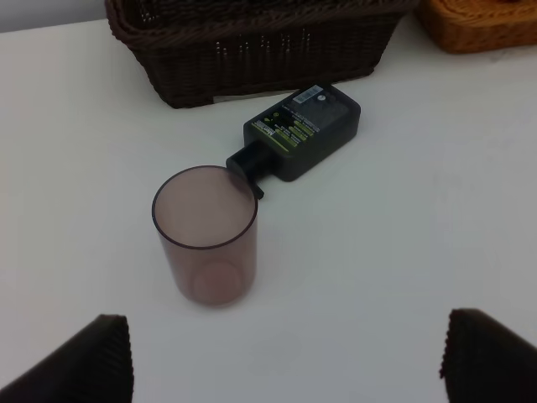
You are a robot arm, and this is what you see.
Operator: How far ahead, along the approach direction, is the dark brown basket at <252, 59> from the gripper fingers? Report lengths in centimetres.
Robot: about 41.0 cm
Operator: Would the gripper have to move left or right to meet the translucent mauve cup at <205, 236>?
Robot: left
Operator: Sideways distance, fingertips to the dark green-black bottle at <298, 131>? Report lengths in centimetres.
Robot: right: 2.1 cm
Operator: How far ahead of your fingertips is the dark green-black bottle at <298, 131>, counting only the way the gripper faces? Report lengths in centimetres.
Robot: about 34.5 cm
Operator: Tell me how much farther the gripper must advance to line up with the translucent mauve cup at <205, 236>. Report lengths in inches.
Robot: about 9.8 in
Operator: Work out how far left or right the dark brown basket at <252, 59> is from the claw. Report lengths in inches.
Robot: left: 0.8 in
